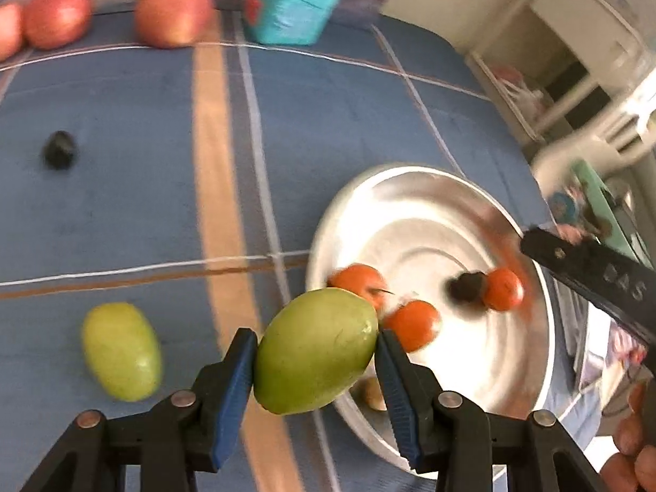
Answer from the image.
Q1. Should a gripper that must stay clear of the green fruit at column 317, row 347 avoid moving right from the small dark fruit at column 58, row 152, as seen by the camera?
A1. yes

Q2. If an object at the centre and the small dark fruit at column 58, row 152 were listed from left to right, would the small dark fruit at column 58, row 152 be listed after or before the centre object?
A2. before

Q3. With view-space z negative in front of the camera, would the small dark fruit at column 58, row 152 or the green fruit at column 317, row 347 have a z of smaller magnitude? Answer the green fruit at column 317, row 347 or the small dark fruit at column 58, row 152.
A3. the green fruit

Q4. To touch the small dark fruit at column 58, row 152, would the camera have to travel farther than the green fruit at column 317, row 347 is from it?
A4. yes

